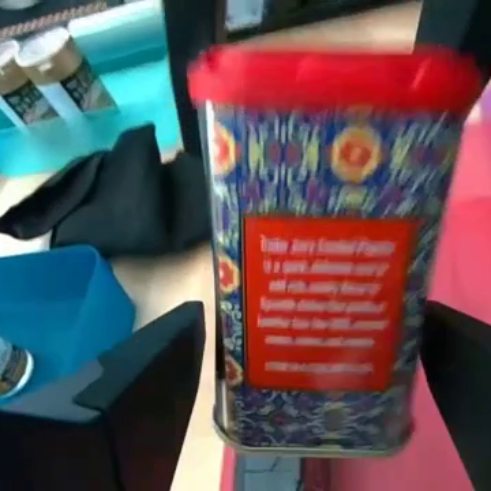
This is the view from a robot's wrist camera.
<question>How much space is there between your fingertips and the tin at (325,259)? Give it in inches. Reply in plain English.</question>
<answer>Straight-line range from the fingertips to the tin at (325,259): 1.3 in.</answer>
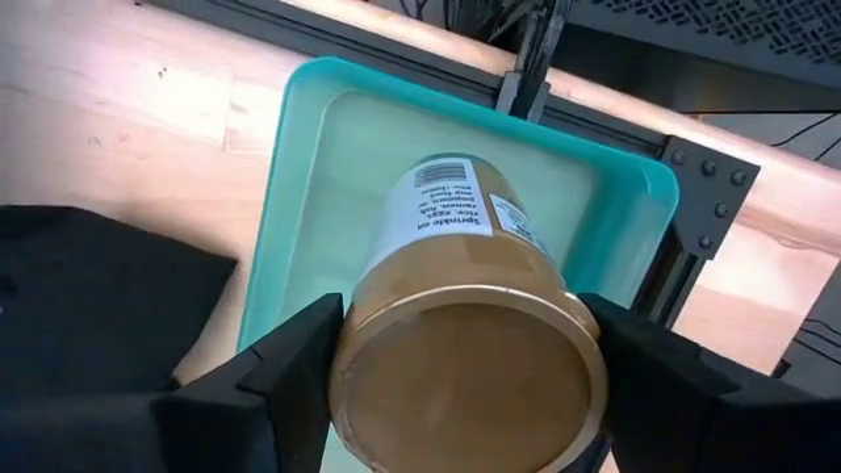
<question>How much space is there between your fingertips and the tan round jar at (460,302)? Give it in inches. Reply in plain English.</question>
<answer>Straight-line range from the fingertips to the tan round jar at (460,302): 1.2 in.</answer>
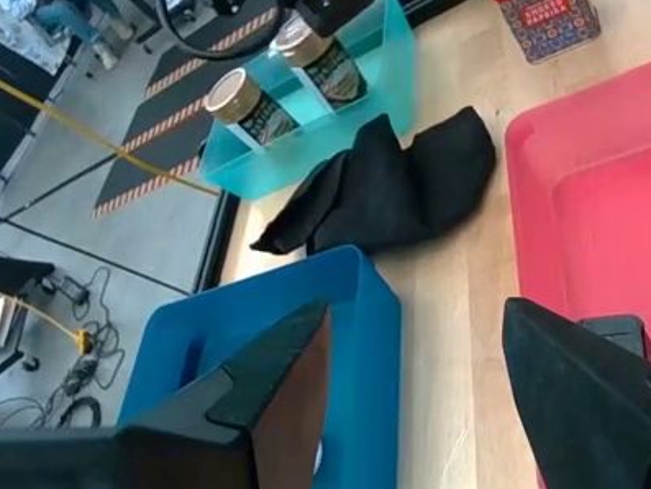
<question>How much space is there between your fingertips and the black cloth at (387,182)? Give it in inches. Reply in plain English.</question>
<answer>Straight-line range from the fingertips to the black cloth at (387,182): 13.0 in.</answer>
